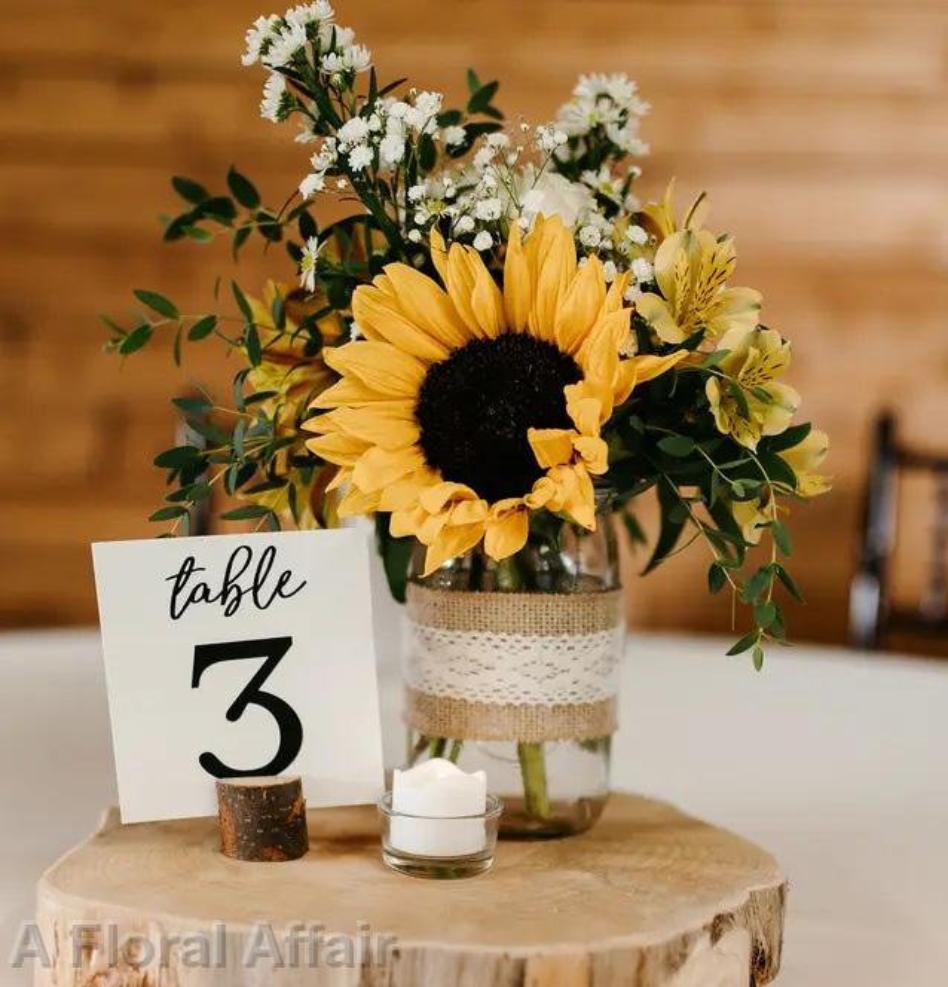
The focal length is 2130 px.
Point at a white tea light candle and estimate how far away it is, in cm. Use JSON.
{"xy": [439, 810], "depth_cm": 89.9}
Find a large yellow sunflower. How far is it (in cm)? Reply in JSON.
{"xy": [480, 393], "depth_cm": 90.8}
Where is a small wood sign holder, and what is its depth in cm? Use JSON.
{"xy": [262, 818], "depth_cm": 91.7}
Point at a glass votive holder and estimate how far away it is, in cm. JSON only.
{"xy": [439, 842], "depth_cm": 89.9}
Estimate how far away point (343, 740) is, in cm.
96.3
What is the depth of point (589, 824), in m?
0.990
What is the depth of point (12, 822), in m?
1.089
